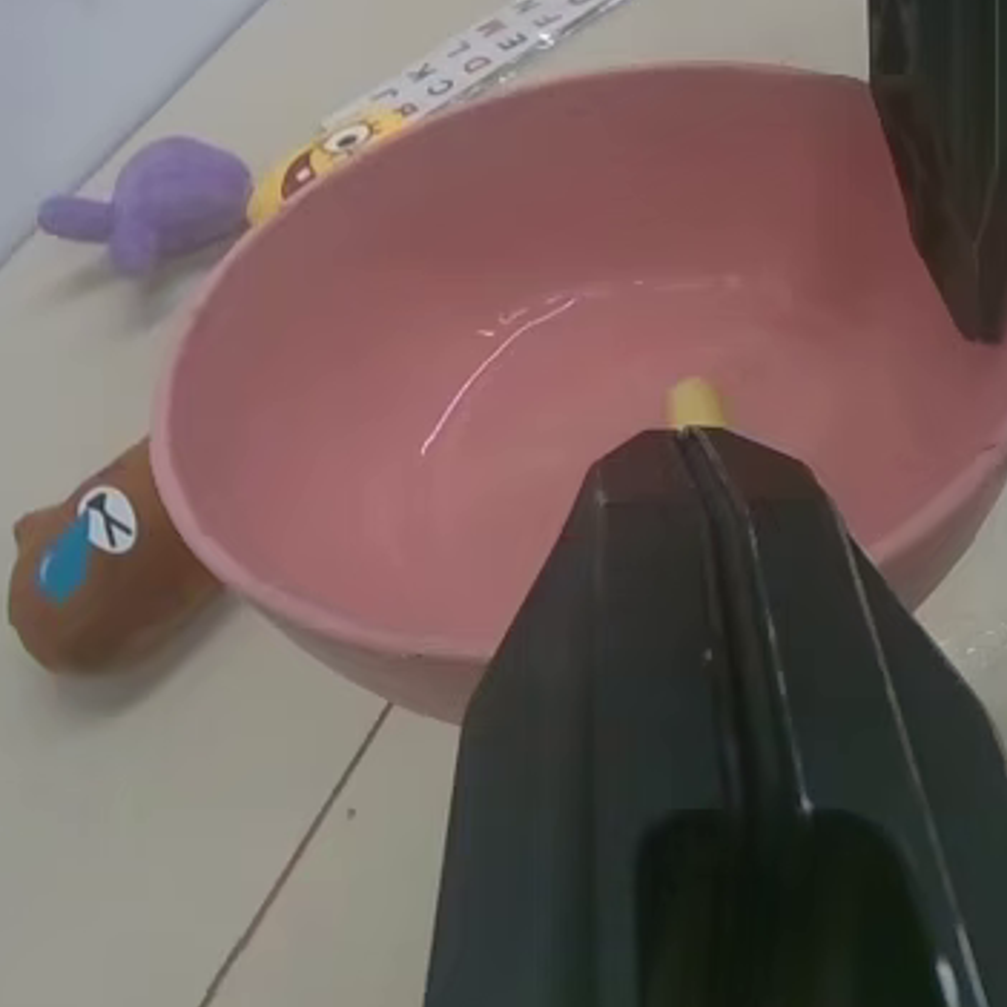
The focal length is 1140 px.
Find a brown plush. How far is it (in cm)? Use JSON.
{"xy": [96, 603], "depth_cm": 38.3}
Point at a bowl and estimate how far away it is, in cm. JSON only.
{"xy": [408, 368], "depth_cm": 19.8}
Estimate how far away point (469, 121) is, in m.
0.201
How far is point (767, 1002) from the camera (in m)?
0.062
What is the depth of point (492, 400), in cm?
19.8
